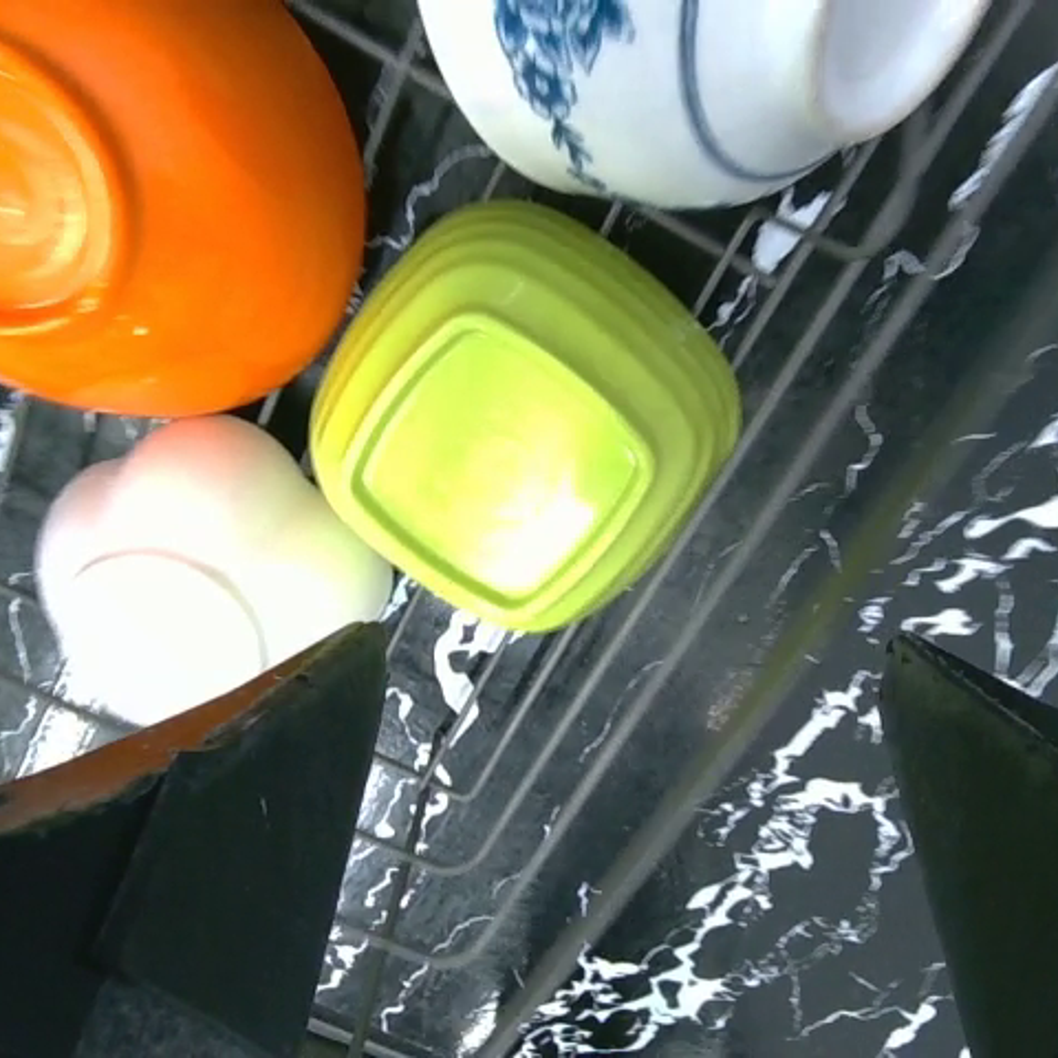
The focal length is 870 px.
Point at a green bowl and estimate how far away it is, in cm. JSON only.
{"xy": [527, 408], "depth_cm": 18.7}
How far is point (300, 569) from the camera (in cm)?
23.0
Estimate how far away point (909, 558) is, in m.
0.277
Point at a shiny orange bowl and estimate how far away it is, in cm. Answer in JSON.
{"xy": [146, 181], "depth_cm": 16.7}
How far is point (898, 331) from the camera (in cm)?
24.9
